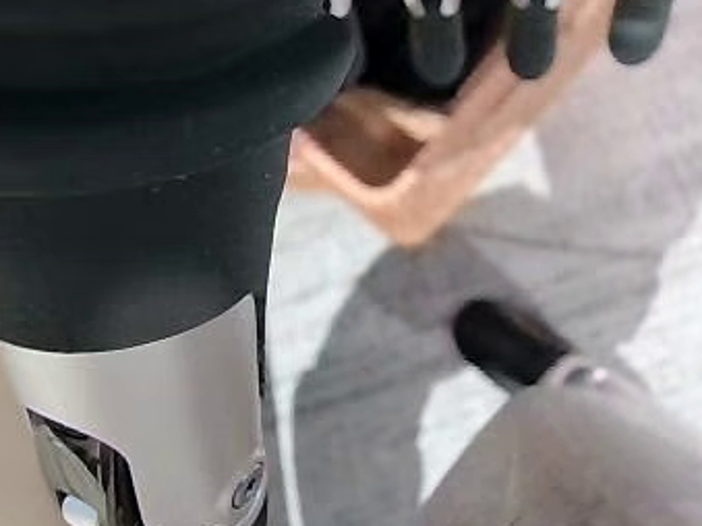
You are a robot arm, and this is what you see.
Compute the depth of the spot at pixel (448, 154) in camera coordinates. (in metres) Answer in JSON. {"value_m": 0.433}
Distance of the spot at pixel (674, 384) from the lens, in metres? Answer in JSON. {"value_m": 0.542}
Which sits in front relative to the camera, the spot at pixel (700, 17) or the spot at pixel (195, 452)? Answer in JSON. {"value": "spot at pixel (195, 452)"}
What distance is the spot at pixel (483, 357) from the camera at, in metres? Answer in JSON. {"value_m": 0.576}
